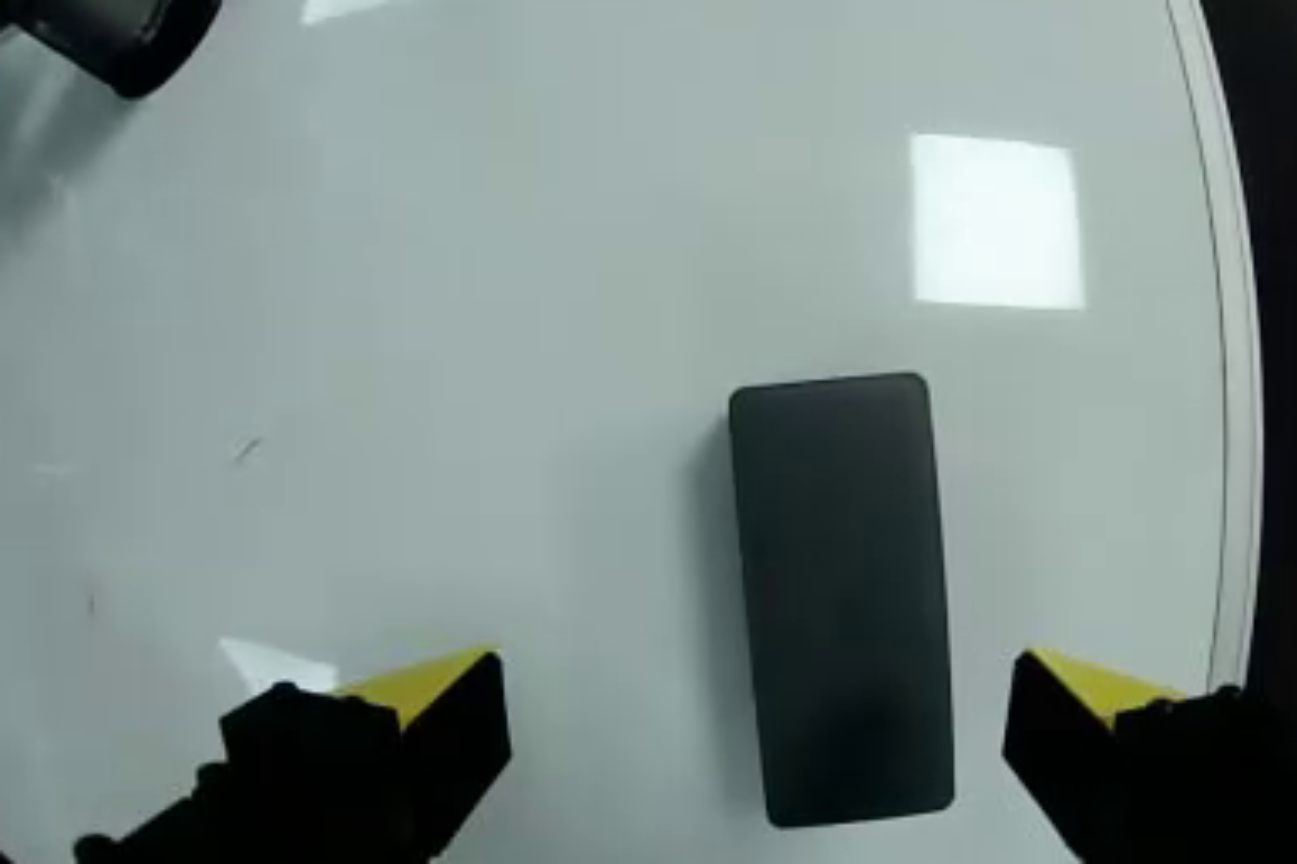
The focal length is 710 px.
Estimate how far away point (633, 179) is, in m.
0.20
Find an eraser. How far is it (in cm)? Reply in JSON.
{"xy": [841, 590], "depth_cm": 15.2}
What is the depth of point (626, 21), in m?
0.21
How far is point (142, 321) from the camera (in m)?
0.21
